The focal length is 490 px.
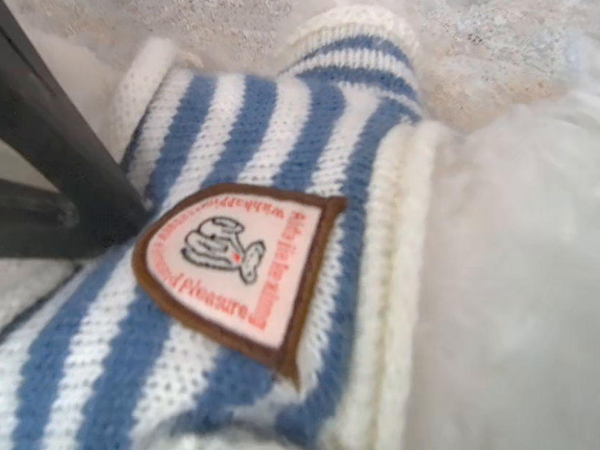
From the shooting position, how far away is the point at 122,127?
11.9 cm

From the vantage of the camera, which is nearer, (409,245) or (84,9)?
(409,245)

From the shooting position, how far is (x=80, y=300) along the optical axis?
0.094 metres

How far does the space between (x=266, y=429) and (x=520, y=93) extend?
0.606 ft

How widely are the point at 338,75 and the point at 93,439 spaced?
0.361 ft

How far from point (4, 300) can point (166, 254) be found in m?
0.038

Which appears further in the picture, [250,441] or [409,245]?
[409,245]

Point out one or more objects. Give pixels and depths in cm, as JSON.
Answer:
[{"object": "badge", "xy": [234, 277], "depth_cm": 9.4}]

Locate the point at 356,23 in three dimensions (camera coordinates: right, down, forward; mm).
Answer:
(17, -60, 159)

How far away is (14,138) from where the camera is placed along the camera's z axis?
7.9cm

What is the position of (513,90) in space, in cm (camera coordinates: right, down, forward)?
(8.5, -5.3, 22.2)

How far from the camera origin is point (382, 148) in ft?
0.370

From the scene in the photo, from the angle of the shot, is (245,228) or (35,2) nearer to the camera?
(245,228)

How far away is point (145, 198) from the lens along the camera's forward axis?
111mm

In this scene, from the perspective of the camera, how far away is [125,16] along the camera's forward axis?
22.9cm

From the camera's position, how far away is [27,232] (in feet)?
0.303

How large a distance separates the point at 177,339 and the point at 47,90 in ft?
0.164

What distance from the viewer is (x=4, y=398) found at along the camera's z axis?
85 millimetres
